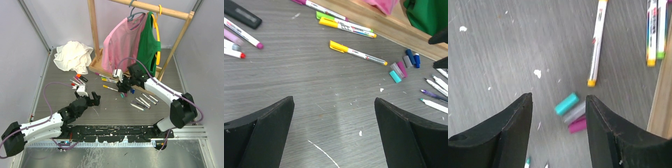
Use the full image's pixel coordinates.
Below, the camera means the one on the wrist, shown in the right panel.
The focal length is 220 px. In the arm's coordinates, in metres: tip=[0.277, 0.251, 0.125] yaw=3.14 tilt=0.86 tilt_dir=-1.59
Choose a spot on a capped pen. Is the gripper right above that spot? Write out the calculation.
Capped pen: at (597, 43)
Going straight down, the gripper lands at: (558, 86)
Gap right in the image ≈ 0.045 m
Gap up in the image ≈ 0.051 m
Image right, in the arm's axes = (cos(yaw), sin(yaw)) = (cos(3.14), sin(3.14)) = (-1.000, 0.002)
Image up, in the arm's axes = (-sin(yaw), cos(yaw)) = (-0.002, -1.000)
Move = gap right · image right + gap up · image up = 0.045 · (-1.000, 0.002) + 0.051 · (-0.002, -1.000) = (-0.045, -0.051) m
Goal = tip + move = (0.277, 0.251) + (-0.045, -0.051) = (0.232, 0.200) m
Length of the move = √((-0.045)² + (-0.051)²) = 0.068 m
Lined up (within 0.02 m)? 0.068 ≥ 0.02, so no
